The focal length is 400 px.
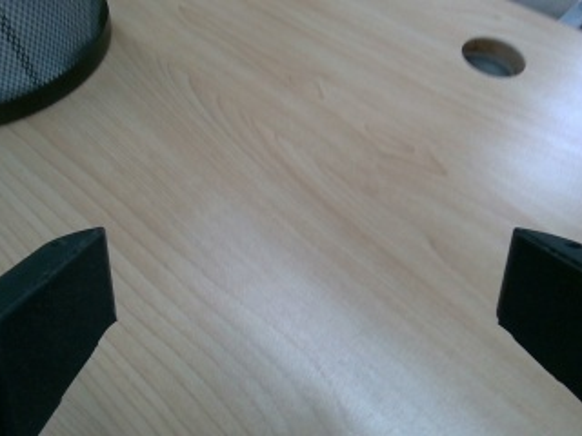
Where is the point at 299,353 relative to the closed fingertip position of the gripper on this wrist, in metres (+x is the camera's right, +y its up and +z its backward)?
(0.001, -0.059, -0.079)

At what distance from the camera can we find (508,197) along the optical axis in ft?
0.81

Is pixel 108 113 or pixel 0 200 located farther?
pixel 108 113

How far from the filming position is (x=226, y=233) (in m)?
0.22

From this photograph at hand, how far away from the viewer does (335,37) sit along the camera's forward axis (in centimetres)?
31.9

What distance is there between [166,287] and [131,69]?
17.4 cm

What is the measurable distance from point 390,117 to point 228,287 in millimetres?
163

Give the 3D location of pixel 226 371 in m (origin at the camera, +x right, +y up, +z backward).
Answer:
(-0.031, -0.073, -0.186)

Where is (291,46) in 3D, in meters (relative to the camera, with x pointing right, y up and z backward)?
(0.000, 0.135, -0.310)

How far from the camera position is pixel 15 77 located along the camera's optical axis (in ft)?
0.78

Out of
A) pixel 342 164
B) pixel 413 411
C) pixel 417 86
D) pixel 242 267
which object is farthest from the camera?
pixel 417 86

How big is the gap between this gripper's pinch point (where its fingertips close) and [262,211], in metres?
0.12

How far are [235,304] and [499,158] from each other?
0.19 m

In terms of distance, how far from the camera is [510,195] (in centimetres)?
24.9

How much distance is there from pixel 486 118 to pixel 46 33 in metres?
0.30

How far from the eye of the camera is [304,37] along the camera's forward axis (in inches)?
12.47

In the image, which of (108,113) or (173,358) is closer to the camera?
(173,358)

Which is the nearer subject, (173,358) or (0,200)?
(173,358)

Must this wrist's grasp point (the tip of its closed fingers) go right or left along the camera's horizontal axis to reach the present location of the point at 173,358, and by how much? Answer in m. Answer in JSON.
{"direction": "left", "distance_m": 0.059}

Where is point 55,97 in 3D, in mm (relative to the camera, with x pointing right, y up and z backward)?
(-161, 83, -260)

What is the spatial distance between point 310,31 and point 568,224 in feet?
0.75

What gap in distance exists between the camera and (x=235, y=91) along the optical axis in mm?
279

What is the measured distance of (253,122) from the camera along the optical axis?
0.868 feet

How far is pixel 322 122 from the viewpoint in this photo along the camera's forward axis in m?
0.27

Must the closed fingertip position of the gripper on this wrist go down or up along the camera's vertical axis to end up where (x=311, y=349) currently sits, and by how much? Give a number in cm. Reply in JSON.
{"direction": "down", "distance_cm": 5.8}

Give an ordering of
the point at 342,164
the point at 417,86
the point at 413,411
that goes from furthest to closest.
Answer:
the point at 417,86 > the point at 342,164 > the point at 413,411

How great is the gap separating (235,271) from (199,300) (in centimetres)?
2.4
